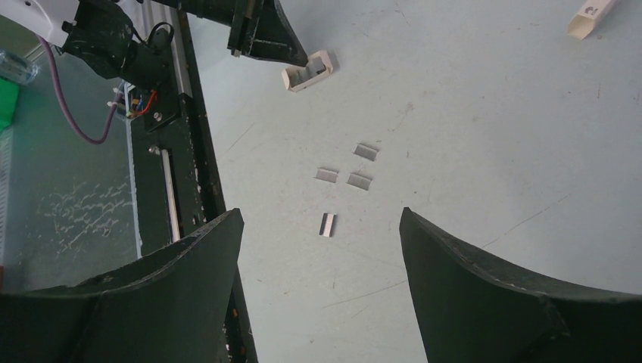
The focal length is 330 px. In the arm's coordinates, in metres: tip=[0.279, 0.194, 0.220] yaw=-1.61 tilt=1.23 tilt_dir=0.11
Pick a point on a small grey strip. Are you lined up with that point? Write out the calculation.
Small grey strip: pixel (364, 150)
Going straight down, the gripper lands at: (398, 254)
Offset right in the picture: about -0.031 m
Offset up in the picture: about 0.119 m
Picture right, in the arm's axes = (cos(yaw), sin(yaw)) = (cos(-1.61), sin(-1.61)) = (-0.039, -0.999)
Picture up, in the arm's axes = (-sin(yaw), cos(yaw)) = (0.999, -0.039)
Move = offset right * picture right + offset up * picture up = -0.031 * (-0.039, -0.999) + 0.119 * (0.999, -0.039) = (0.120, 0.026) m
Goal = tip + move = (0.279, 0.194) + (0.120, 0.026) = (0.399, 0.220) m
Length of the move = sqrt(0.120^2 + 0.026^2) = 0.123 m
Lined up (within 0.02 m)? 0.123 >= 0.02, so no
